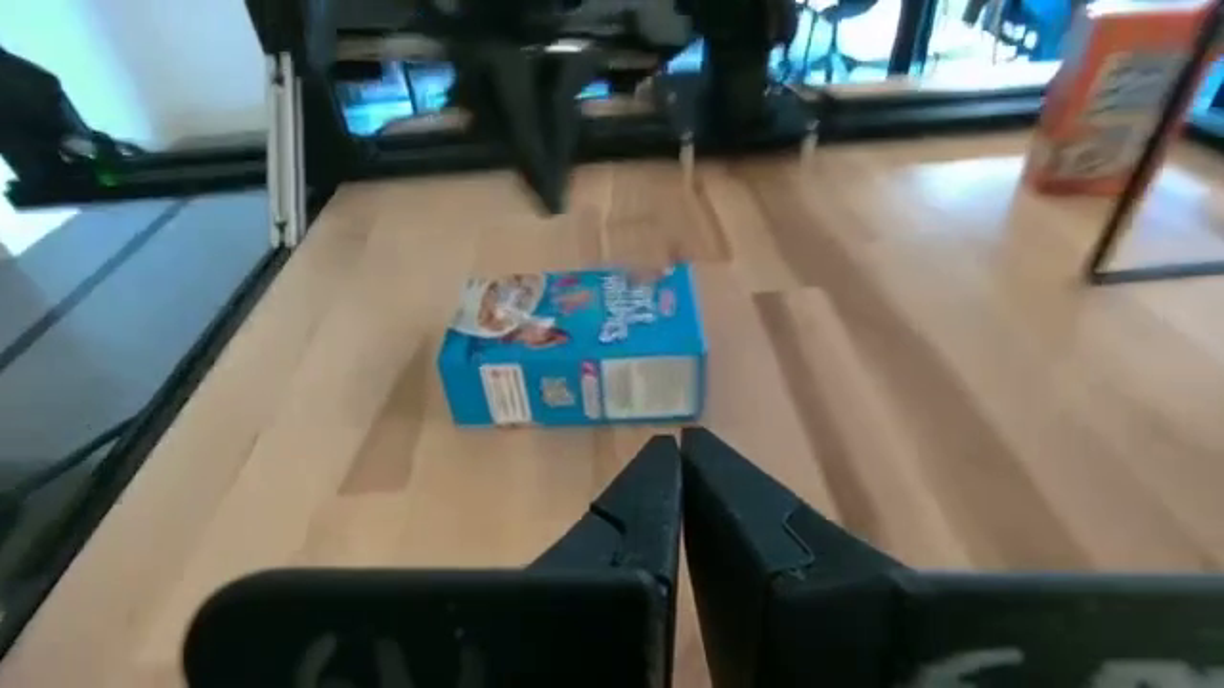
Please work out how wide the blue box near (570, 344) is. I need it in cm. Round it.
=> 8 cm.
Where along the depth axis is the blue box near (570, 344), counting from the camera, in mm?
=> 278 mm.
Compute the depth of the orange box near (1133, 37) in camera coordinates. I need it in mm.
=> 389 mm.
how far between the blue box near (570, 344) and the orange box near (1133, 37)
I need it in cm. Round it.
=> 41 cm.
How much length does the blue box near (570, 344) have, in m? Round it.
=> 0.12 m.
